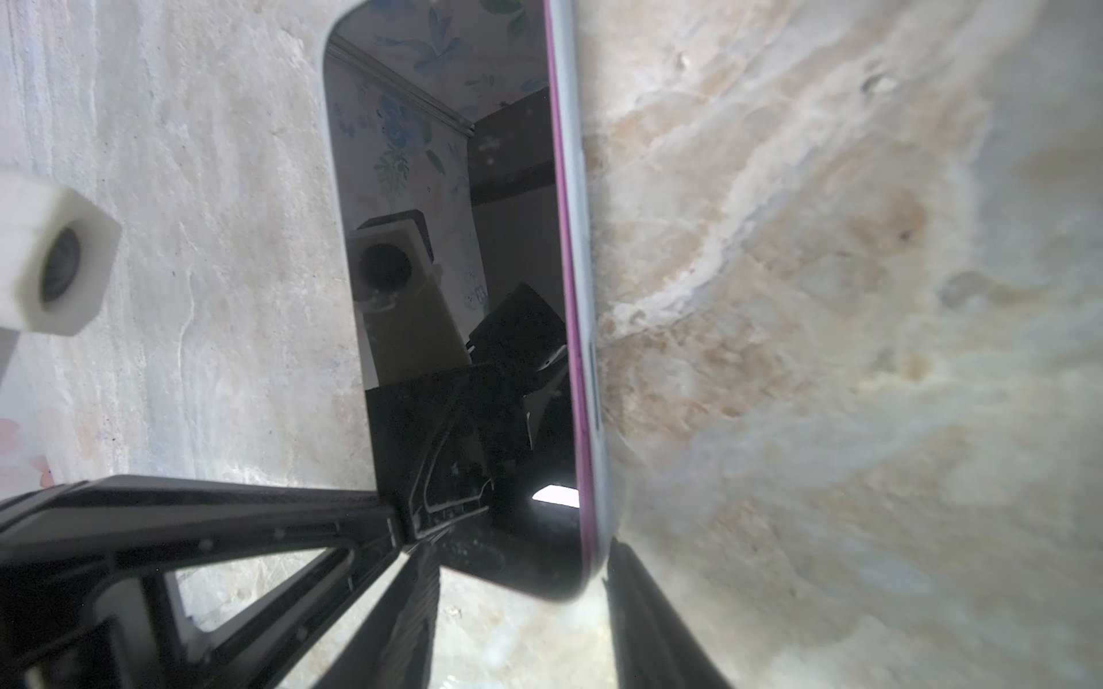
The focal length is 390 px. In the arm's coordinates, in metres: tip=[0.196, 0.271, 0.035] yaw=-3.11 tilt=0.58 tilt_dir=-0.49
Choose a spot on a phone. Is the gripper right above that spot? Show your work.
Phone: at (450, 80)
Going straight down, the gripper lands at: (549, 525)
Gap right in the image ≈ -0.031 m
Gap up in the image ≈ 0.113 m
Image right, in the arm's axes = (cos(yaw), sin(yaw)) = (cos(-3.11), sin(-3.11)) = (-1.000, -0.032)
Image up, in the arm's axes = (-sin(yaw), cos(yaw)) = (0.032, -1.000)
Move = gap right × image right + gap up × image up = -0.031 × (-1.000, -0.032) + 0.113 × (0.032, -1.000) = (0.035, -0.112) m
Target = tip + move = (0.196, 0.271) + (0.035, -0.112) = (0.231, 0.159) m
Length of the move = √(0.035² + (-0.112)²) = 0.117 m
Lined up (within 0.02 m)? 0.117 ≥ 0.02, so no
